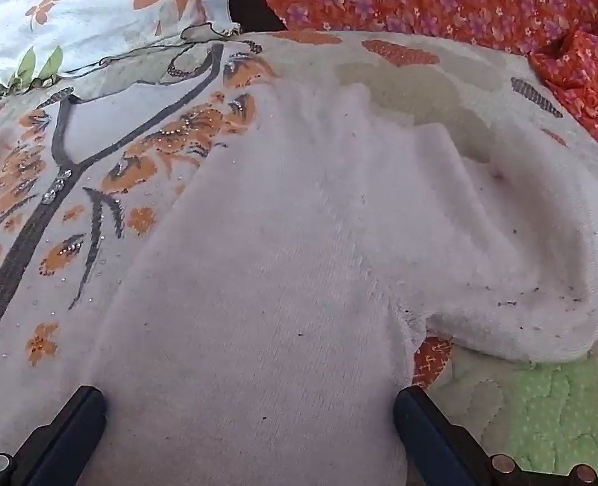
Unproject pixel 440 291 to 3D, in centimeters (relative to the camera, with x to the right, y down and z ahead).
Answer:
(5.7, 1.8, 13.0)

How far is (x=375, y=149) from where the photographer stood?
183 mm

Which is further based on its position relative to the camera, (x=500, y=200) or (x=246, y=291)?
(x=500, y=200)

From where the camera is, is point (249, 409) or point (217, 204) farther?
point (217, 204)

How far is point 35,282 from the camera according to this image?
0.12 meters

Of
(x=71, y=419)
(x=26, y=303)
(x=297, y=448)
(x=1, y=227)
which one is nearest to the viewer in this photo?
(x=71, y=419)

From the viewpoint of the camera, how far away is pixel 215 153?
0.573 feet

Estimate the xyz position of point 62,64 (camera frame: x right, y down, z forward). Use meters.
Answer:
(-0.300, -0.256, 0.338)

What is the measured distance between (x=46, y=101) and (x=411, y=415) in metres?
0.46

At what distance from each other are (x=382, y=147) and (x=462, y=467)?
0.16m

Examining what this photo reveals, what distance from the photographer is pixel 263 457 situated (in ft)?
0.29

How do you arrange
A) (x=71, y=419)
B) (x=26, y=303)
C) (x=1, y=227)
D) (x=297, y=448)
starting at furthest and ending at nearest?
(x=1, y=227), (x=26, y=303), (x=297, y=448), (x=71, y=419)

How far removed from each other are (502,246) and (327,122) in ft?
0.39

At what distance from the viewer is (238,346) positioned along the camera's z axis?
0.367 feet

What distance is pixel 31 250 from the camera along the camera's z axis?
13.8cm

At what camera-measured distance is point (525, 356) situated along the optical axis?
0.362 feet

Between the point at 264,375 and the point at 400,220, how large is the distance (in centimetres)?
9.5

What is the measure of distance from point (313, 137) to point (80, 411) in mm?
168

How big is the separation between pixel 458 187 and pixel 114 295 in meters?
0.18

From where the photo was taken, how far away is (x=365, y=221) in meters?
0.15

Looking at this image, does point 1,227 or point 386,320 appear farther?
point 1,227

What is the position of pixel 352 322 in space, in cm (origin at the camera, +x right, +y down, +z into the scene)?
(2.0, 2.8, 12.1)

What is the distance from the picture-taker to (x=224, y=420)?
9.6 centimetres
